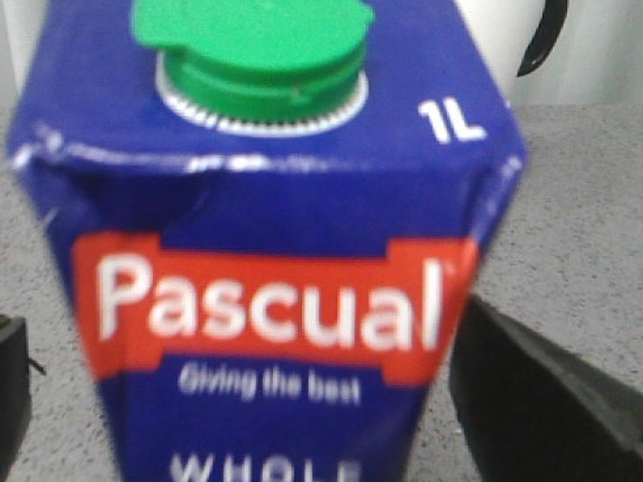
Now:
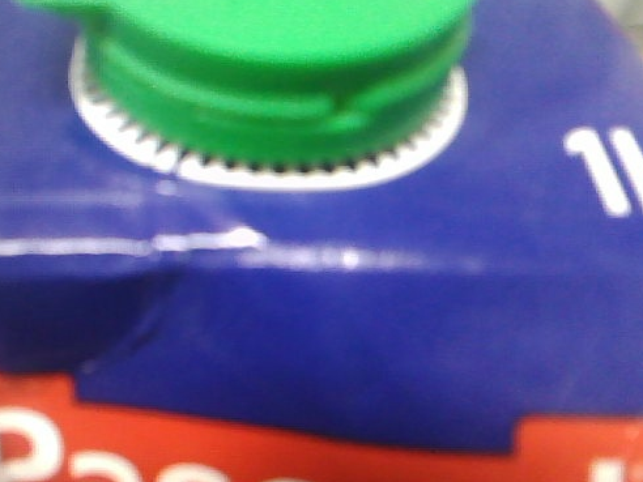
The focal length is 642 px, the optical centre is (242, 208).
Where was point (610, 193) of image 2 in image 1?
moved
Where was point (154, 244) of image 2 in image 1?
moved
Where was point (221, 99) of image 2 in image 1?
moved
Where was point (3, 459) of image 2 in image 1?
moved
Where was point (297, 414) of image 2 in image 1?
moved
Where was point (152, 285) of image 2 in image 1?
moved
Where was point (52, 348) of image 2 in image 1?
moved
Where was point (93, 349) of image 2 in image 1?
moved
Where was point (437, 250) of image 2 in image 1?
moved
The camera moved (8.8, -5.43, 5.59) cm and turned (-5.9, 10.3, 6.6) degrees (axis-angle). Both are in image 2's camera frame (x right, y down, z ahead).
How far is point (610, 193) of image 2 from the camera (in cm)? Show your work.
Same point in image 1: it moved, so can't triangulate
Estimated depth: about 3.3 cm
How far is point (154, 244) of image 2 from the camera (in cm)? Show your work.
Same point in image 1: it moved, so can't triangulate
Estimated depth: about 3.0 cm
